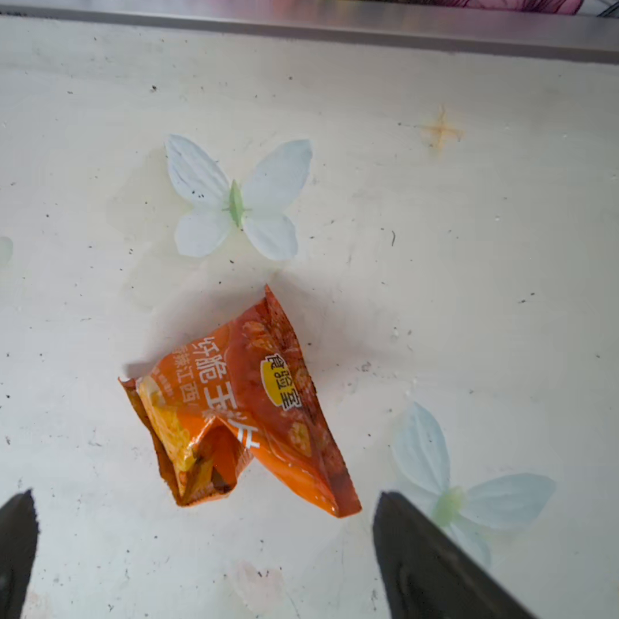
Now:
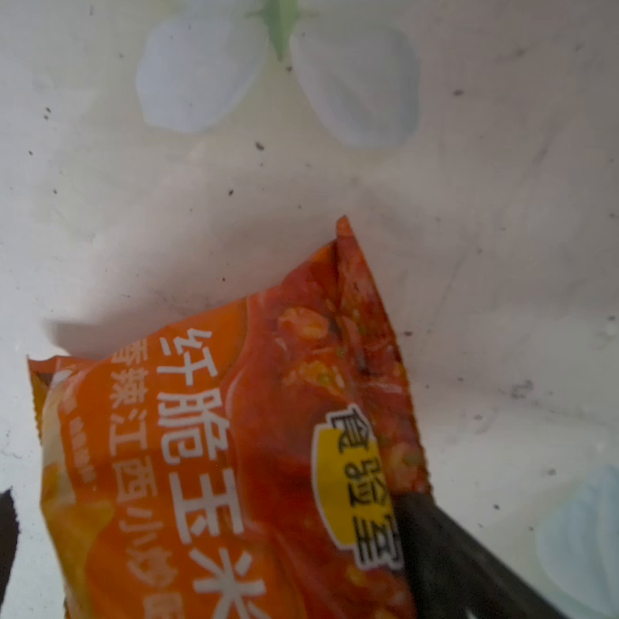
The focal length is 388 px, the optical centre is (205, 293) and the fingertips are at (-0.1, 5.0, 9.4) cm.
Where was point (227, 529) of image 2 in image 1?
[230, 407]
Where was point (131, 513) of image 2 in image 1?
[189, 405]
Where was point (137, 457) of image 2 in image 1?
[189, 382]
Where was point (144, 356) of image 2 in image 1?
[186, 350]
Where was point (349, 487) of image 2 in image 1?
[276, 381]
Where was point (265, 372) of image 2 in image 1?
[238, 345]
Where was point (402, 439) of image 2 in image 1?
[300, 369]
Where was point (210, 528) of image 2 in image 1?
[223, 408]
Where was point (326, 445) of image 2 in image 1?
[266, 367]
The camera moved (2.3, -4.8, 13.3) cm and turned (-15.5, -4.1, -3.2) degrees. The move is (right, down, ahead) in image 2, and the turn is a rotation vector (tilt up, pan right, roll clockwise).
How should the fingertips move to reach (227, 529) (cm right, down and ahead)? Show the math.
Same point in image 1: (230, 407)
Lens distortion: small
Corrected for the turn = (230, 407) rotated by (15.5, 4.1, 3.2) degrees = (253, 301)
Parallax in y = 301 - 529 = -228 px
Pixels from centre = 301 - 293 = 8 px
Depth = (focal length × move down - pixels from centre × move ahead) / parallax = (388 × (-4.8) - 8 × 13.3) / (-228) = (-1862.4 - 106.4) / (-228) = -1968.8 / (-228) = 8.6 cm
Right of the camera ≈ 0.5 cm
Down from the camera ≈ 4.9 cm
Offset = (right, down, depth) - fingertips = (0.5, 4.9, 8.6) - (-0.1, 5.0, 9.4) = (0.6, -0.1, -0.8) cm
Is that point where the fingertips would close? yes
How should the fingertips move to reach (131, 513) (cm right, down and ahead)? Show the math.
Same point in image 1: (189, 405)
Lens distortion: small
Corrected for the turn = (189, 405) rotated by (15.5, 4.1, 3.2) degrees = (214, 297)
Parallax in y = 297 - 513 = -216 px
Pixels from centre = 297 - 293 = 4 px
Depth = (focal length × move down - pixels from centre × move ahead) / parallax = (388 × (-4.8) - 4 × 13.3) / (-216) = (-1862.4 - 53.2) / (-216) = -1915.6 / (-216) = 8.9 cm
Right of the camera ≈ -1.7 cm
Down from the camera ≈ 4.7 cm
Offset = (right, down, depth) - fingertips = (-1.7, 4.7, 8.9) - (-0.1, 5.0, 9.4) = (-1.6, -0.3, -0.5) cm
Is that point where the fingertips would close? yes
